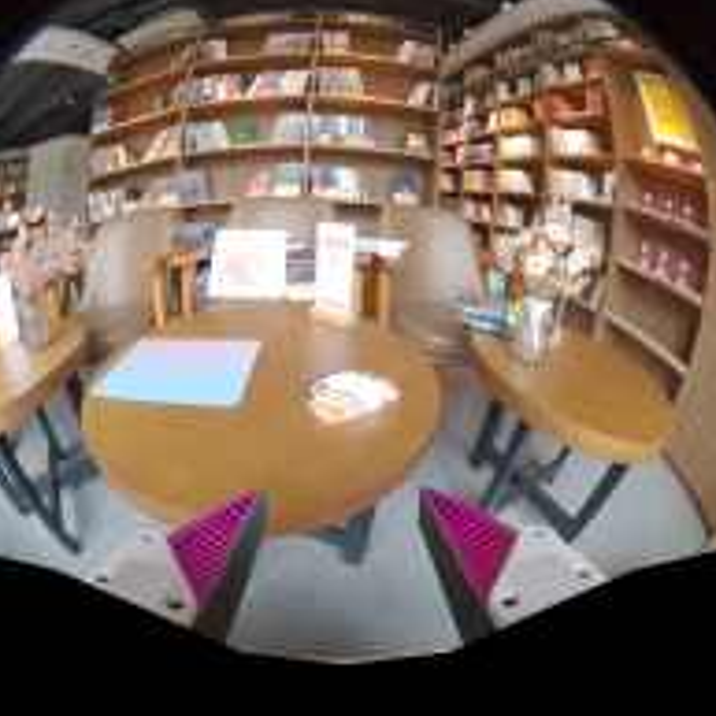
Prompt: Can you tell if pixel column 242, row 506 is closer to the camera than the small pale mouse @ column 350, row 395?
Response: yes

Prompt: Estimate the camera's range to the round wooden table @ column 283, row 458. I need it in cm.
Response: approx. 33.3 centimetres

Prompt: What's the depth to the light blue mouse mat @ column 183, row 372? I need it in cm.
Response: approx. 46.0 centimetres

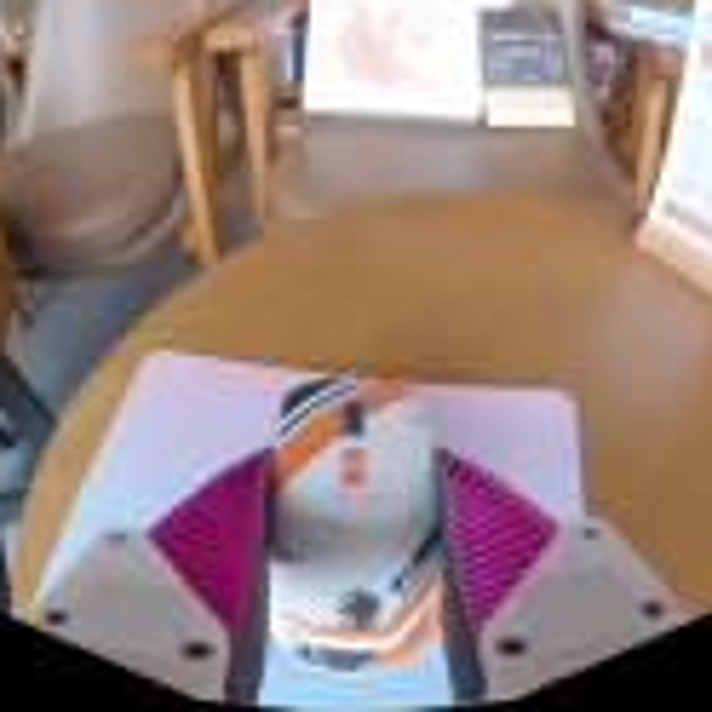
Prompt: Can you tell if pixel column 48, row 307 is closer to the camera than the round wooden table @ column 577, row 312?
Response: no

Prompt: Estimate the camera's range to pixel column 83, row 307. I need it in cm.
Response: approx. 110.8 centimetres

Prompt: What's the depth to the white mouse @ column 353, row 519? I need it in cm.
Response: approx. 13.9 centimetres

